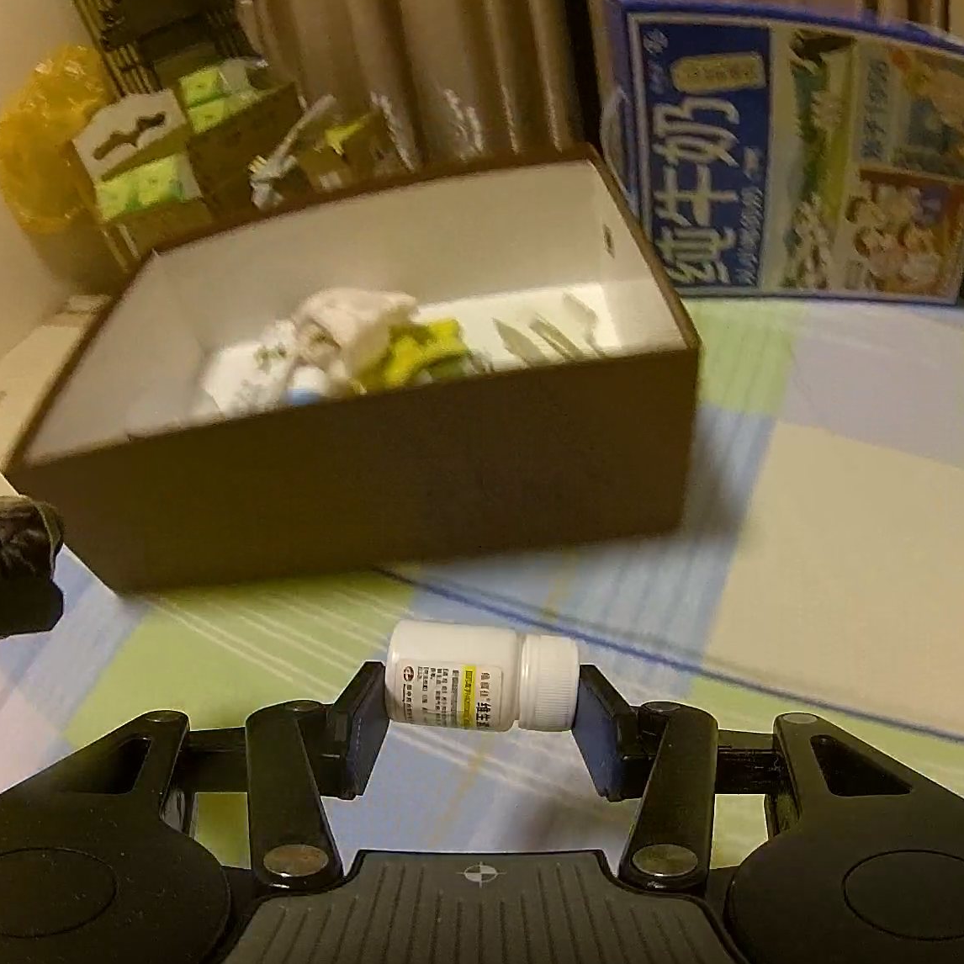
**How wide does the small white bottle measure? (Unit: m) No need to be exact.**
0.02

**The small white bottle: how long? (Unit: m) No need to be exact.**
0.04

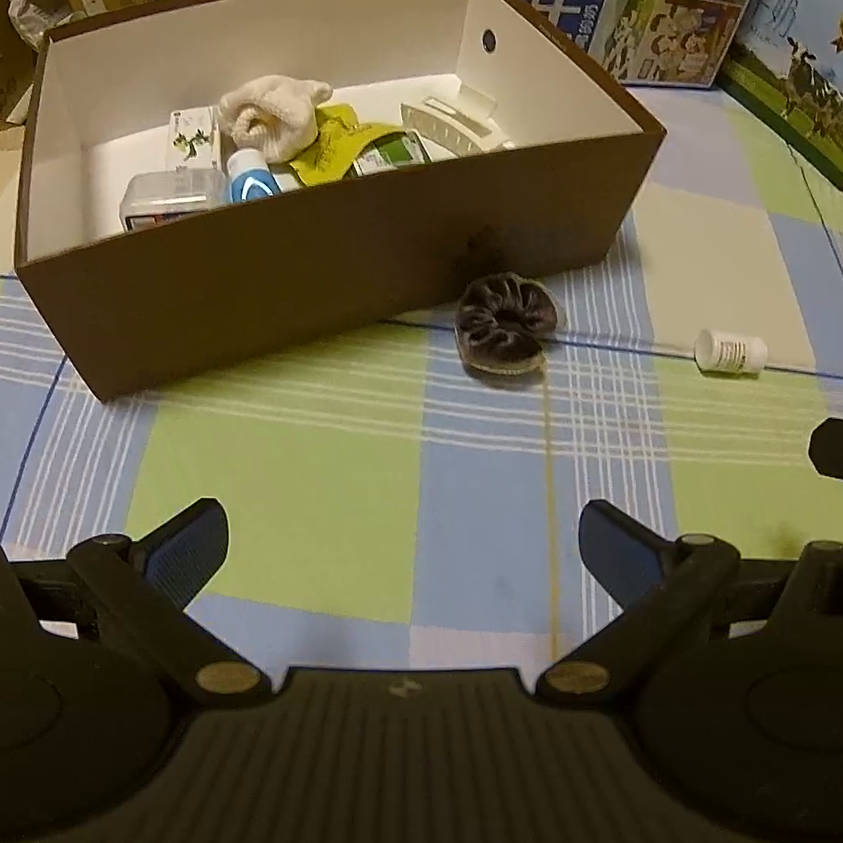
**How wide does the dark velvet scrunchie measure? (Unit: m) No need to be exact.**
0.05

